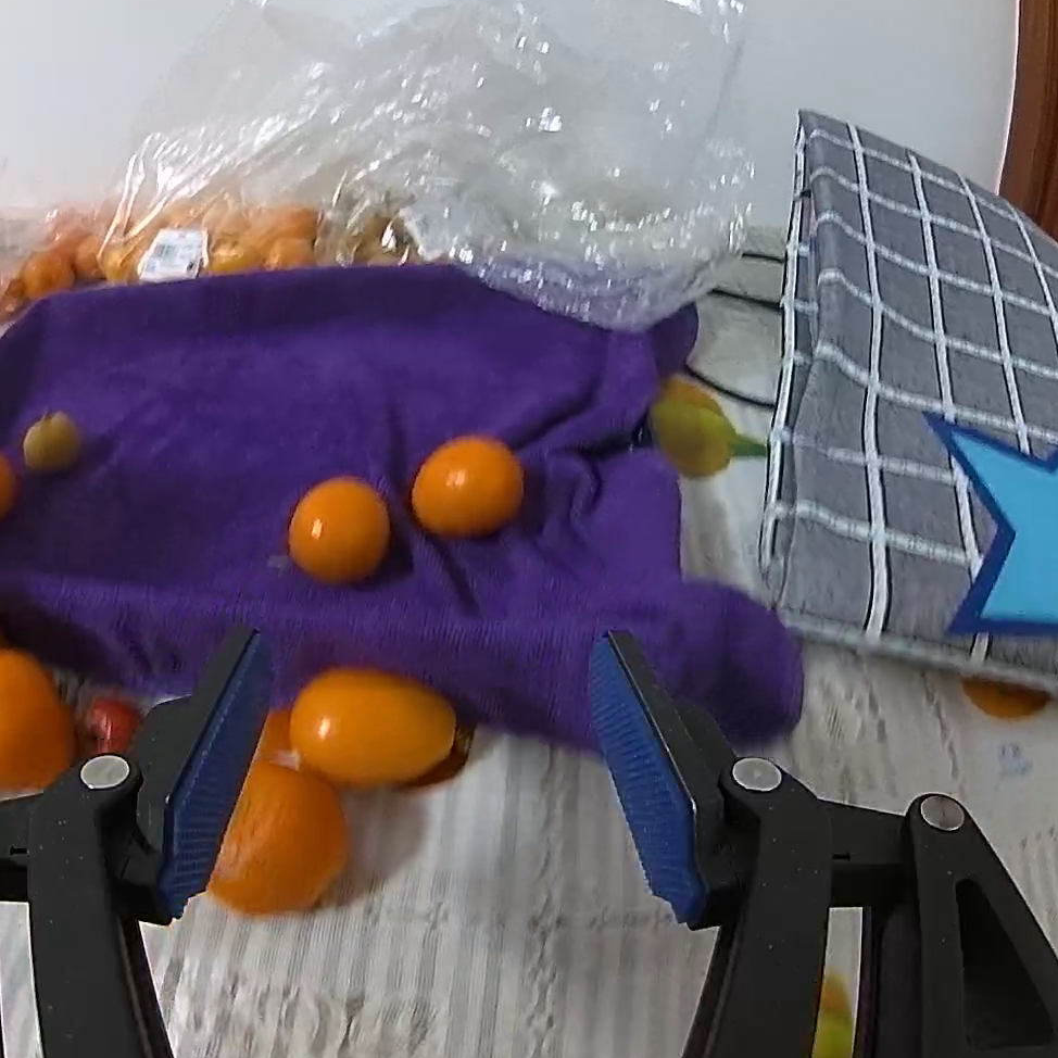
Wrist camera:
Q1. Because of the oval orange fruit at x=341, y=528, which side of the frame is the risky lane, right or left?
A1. left

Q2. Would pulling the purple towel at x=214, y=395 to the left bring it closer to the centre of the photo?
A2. no

